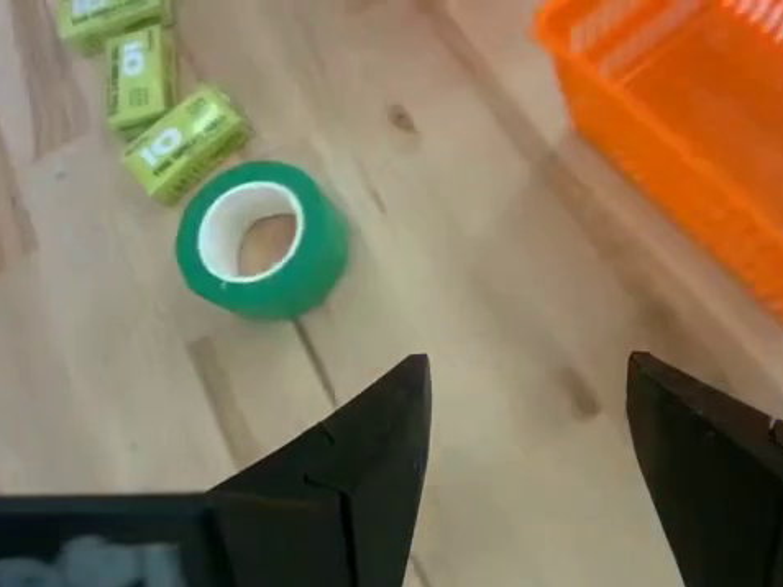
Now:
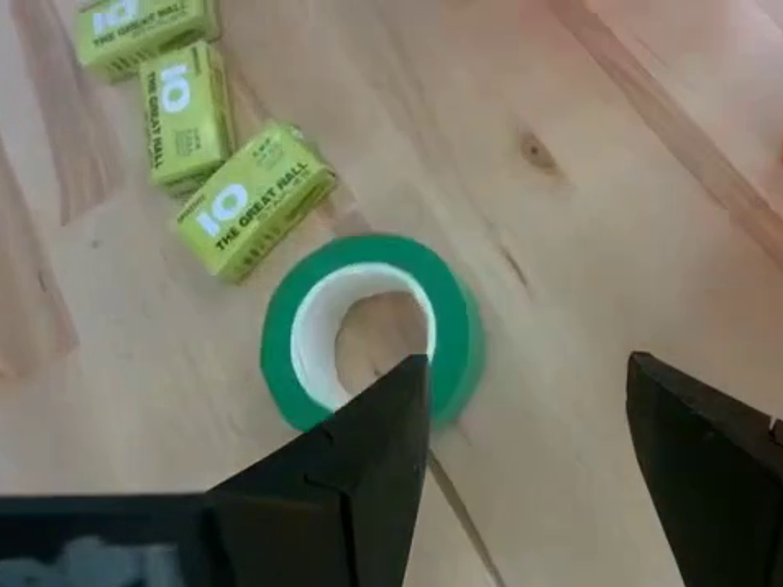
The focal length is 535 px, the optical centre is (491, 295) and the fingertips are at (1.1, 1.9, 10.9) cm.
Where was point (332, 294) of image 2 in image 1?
[234, 204]
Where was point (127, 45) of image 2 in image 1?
[98, 25]
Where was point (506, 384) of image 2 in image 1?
[362, 279]
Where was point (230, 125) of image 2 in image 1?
[174, 88]
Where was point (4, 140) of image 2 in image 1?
out of view
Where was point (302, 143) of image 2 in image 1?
[227, 102]
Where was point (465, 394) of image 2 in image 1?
[330, 283]
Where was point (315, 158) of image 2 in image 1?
[236, 113]
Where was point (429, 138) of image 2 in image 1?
[325, 103]
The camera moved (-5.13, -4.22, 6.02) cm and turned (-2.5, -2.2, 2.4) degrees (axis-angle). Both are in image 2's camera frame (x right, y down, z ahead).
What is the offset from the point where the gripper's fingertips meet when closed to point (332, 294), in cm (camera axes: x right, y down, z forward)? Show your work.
Match in image 1: (234, 204)
Lens distortion: small
With the camera's turn undone = (234, 204) rotated by (2.5, 2.2, -2.4) degrees = (253, 192)
Disparity in y = 192 - 294 = -102 px
Pixels from centre = 192 - 295 = -103 px
Depth = (focal length · move down - pixels from centre · move ahead) / disparity = (535 · (-4.22) - (-103) · 6.02) / (-102) = (-2257.7 - (-620.06)) / (-102) = -1637.64 / (-102) = 16.1 cm
Right of the camera = (x - centre x) · depth / focal length = (332 - 491) · 16.1 / 535 = -4.8 cm
Down from the camera = (y - centre y) · depth / focal length = (294 - 295) · 16.1 / 535 = 0.0 cm
From the fingertips = (right, down, depth) - fingertips = (-4.8, 0.0, 16.1) - (1.1, 1.9, 10.9) = (-5.9, -1.9, 5.2) cm
If I closed now, would that point be between the fingertips? no
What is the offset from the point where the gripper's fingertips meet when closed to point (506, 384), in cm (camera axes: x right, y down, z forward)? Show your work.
Match in image 1: (362, 279)
Lens distortion: small
With the camera's turn undone = (362, 279) rotated by (2.5, 2.2, -2.4) degrees = (382, 261)
Disparity in x = 382 - 506 = -124 px
Pixels from centre = 382 - 491 = -109 px
Depth = (focal length · move right - pixels from centre · move ahead) / disparity = (535 · (-5.13) - (-109) · 6.02) / (-124) = (-2744.55 - (-656.18)) / (-124) = -2088.37 / (-124) = 16.8 cm
Right of the camera = (x - centre x) · depth / focal length = (506 - 491) · 16.8 / 535 = 0.5 cm
Down from the camera = (y - centre y) · depth / focal length = (384 - 295) · 16.8 / 535 = 2.8 cm
From the fingertips = (right, down, depth) - fingertips = (0.5, 2.8, 16.8) - (1.1, 1.9, 10.9) = (-0.6, 0.9, 5.9) cm
If I closed now, would that point be between the fingertips? no
